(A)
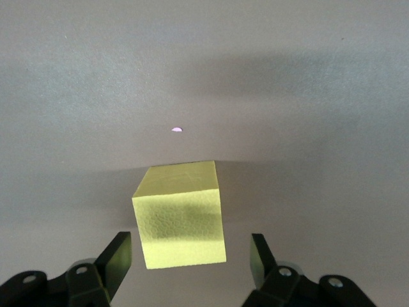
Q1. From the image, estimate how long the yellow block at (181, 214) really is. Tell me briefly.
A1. The real-world length of the yellow block at (181, 214) comes to approximately 8.3 cm.

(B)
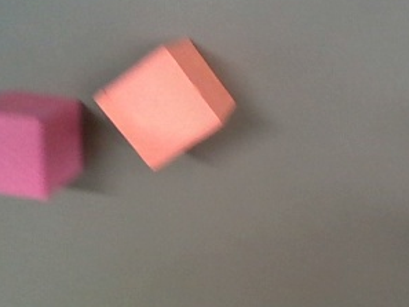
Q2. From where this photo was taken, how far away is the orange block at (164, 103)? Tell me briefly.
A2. From the lens, the orange block at (164, 103) is about 34.6 cm away.

